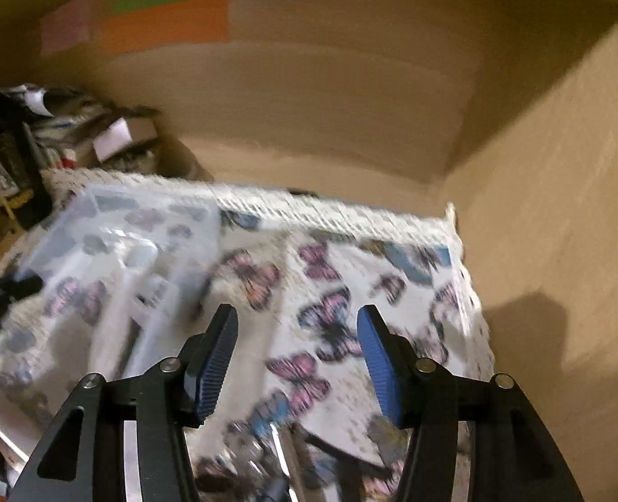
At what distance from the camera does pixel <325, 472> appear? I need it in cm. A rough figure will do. roughly 15 centimetres
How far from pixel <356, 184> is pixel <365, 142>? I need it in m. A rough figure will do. roughly 0.07 metres
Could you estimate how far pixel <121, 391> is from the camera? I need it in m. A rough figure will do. roughly 0.06 metres
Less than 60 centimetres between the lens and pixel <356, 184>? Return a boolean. true
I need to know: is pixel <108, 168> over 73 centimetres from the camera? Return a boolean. false
